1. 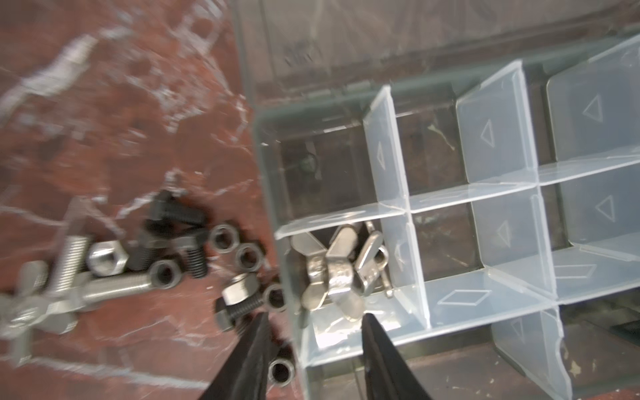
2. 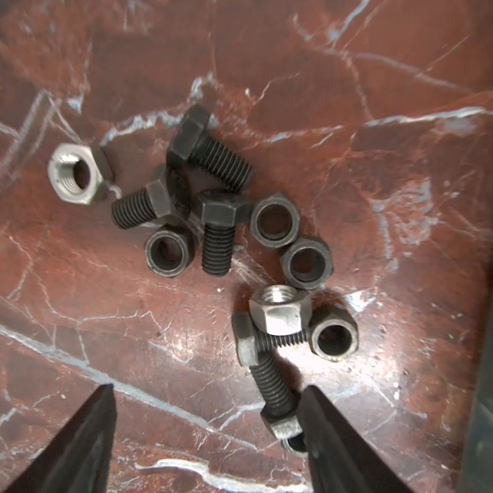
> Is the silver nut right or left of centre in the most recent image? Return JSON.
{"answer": "right"}
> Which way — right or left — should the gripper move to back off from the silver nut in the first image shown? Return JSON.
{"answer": "right"}
